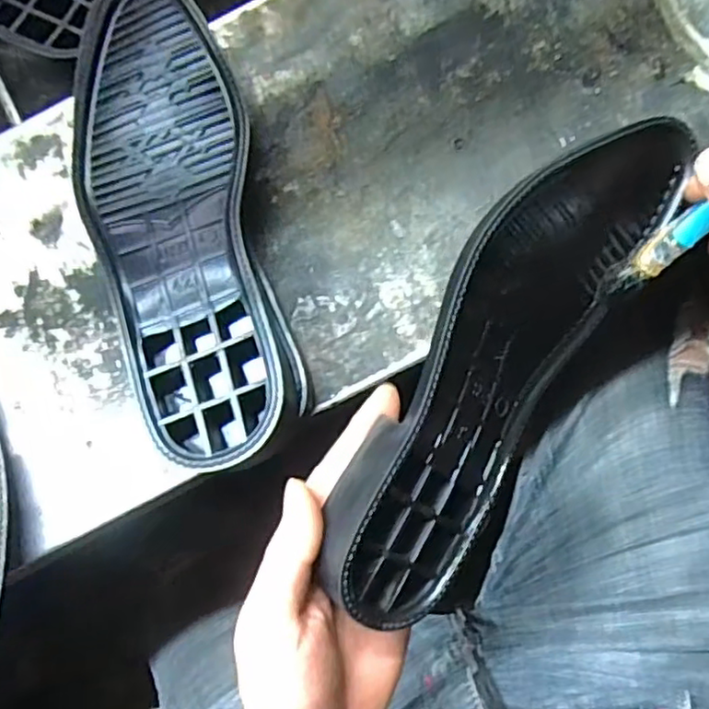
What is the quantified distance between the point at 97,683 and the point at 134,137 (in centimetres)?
103.5

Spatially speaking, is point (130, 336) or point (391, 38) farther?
point (391, 38)

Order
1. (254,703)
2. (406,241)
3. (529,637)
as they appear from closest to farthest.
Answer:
(254,703)
(406,241)
(529,637)

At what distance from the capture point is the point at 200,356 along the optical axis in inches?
12.41

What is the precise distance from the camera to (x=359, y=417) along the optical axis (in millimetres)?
292

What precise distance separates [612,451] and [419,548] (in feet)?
0.796

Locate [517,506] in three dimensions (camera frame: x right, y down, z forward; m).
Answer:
(0.134, 0.126, 0.519)

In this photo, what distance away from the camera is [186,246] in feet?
1.107

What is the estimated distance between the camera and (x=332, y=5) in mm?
392

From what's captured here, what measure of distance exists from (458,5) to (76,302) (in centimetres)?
27.7

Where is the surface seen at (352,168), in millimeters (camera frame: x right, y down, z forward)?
(-1, -103, 373)

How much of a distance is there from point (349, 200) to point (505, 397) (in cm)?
14.3

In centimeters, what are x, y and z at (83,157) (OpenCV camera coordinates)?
(-14.9, -10.7, 36.6)

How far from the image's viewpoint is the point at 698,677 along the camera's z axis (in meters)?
0.392

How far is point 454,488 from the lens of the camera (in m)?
0.296

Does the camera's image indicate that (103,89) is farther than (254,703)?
Yes

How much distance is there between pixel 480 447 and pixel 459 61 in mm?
223

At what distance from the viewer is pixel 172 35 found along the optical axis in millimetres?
384

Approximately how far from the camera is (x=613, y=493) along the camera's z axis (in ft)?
1.510

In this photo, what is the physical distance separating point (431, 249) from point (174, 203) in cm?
14.1

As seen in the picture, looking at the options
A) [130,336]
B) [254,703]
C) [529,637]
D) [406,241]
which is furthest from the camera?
[529,637]

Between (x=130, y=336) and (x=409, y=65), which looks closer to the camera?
(x=130, y=336)

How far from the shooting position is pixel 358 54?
0.385m
